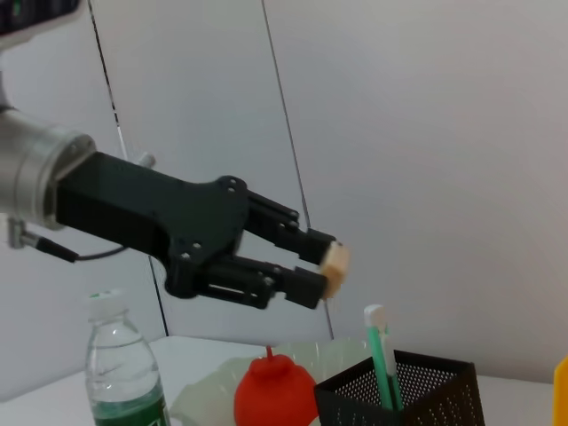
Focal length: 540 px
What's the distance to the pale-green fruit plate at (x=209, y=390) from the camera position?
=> Depth: 21.8in.
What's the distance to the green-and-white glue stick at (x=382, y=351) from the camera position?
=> Depth: 14.4in.
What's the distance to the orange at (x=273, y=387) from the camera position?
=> Depth: 19.9in.
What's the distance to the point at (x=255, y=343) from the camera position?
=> Depth: 33.6in.
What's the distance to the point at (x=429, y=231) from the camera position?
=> Depth: 23.6in.
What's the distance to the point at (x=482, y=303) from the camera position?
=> Depth: 22.6in.
